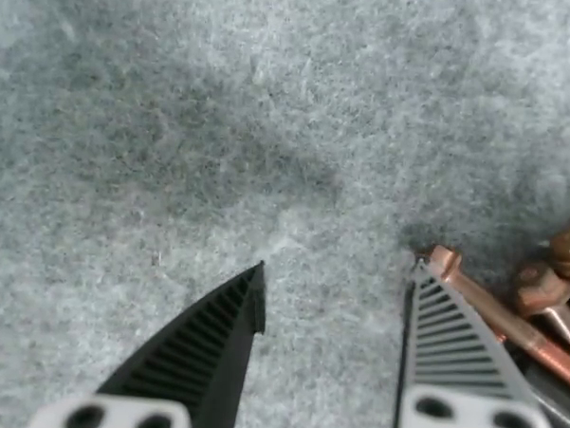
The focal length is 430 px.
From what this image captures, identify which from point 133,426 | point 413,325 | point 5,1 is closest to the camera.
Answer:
point 133,426

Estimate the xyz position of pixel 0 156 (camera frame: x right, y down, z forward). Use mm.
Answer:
(-104, -21, 156)

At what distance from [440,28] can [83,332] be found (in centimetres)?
17.3

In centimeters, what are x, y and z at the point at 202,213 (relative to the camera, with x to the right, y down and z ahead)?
(-3.0, 0.0, 15.7)

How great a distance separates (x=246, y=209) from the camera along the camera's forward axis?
0.158 meters

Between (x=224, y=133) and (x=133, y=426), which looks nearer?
(x=133, y=426)

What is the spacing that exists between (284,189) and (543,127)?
0.327 feet

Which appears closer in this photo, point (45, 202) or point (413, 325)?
point (413, 325)

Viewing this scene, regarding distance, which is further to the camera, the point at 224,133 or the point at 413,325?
the point at 224,133

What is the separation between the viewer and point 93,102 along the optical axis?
15.6 cm

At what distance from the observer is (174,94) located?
0.513 feet

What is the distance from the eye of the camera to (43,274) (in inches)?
6.16

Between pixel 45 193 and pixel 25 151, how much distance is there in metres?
0.017

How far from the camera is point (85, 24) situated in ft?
0.509

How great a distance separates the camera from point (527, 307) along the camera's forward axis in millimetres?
147

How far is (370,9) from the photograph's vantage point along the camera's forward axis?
0.158 m

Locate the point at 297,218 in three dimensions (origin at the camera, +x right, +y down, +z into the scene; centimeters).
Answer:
(0.5, 0.2, 15.8)

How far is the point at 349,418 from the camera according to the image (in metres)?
0.160

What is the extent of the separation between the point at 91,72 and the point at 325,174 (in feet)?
0.306

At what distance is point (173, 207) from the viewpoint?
15.7cm

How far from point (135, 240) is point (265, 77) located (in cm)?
7.7

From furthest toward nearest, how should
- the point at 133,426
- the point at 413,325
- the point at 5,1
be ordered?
1. the point at 5,1
2. the point at 413,325
3. the point at 133,426

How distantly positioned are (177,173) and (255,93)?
0.134 ft
